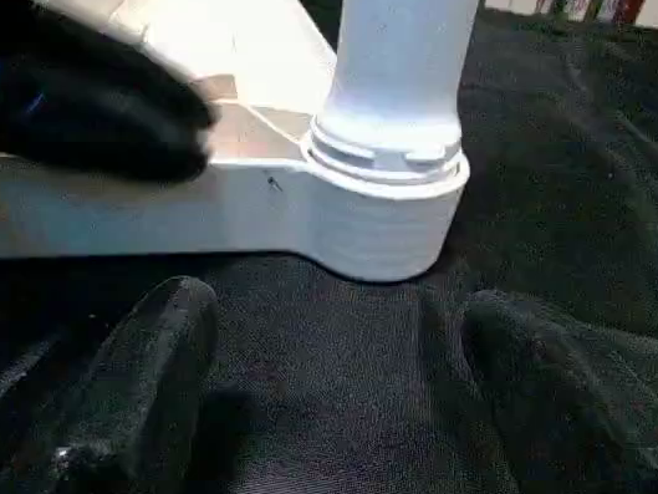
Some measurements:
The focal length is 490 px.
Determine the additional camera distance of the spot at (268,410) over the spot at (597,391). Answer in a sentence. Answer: The spot at (268,410) is more remote from the camera than the spot at (597,391) by 6 centimeters.
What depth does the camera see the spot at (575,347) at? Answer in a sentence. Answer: The estimated depth of the spot at (575,347) from the camera is 8 centimeters.
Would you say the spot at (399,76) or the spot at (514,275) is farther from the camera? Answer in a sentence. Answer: Between the spot at (399,76) and the spot at (514,275), the more distant from the lens is the spot at (514,275).
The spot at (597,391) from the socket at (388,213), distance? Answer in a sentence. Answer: The socket at (388,213) lies at a distance from the spot at (597,391) of about 9 centimeters.
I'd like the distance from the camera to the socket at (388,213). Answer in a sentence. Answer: The image puts the socket at (388,213) at a depth of 16 centimeters.
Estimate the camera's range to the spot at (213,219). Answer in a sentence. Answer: From the lens, the spot at (213,219) is about 17 centimeters away.
